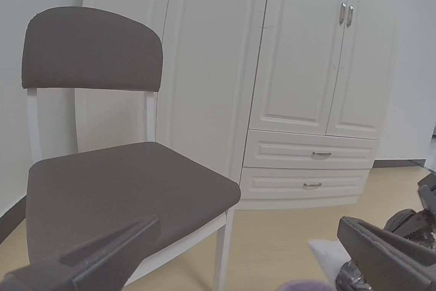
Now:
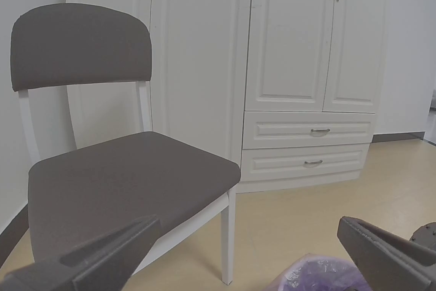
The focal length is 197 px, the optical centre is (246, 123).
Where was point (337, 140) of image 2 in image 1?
[338, 165]
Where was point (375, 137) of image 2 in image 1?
[376, 162]
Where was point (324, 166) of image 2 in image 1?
[323, 189]
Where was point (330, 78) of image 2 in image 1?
[335, 103]
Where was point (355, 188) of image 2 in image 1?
[353, 213]
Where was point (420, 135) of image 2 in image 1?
[421, 162]
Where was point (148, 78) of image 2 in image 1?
[157, 88]
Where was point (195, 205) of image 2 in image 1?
[194, 223]
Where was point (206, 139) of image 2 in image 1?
[208, 154]
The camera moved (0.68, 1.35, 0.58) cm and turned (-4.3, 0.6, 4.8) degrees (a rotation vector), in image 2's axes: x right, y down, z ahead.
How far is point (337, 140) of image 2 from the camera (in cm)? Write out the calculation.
Same point in image 1: (338, 165)
Lens distortion: too large to triangulate
Estimated depth ≈ 102.3 cm
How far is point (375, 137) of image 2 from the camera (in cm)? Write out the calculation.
Same point in image 1: (376, 162)
Lens distortion: too large to triangulate
Estimated depth ≈ 181.3 cm
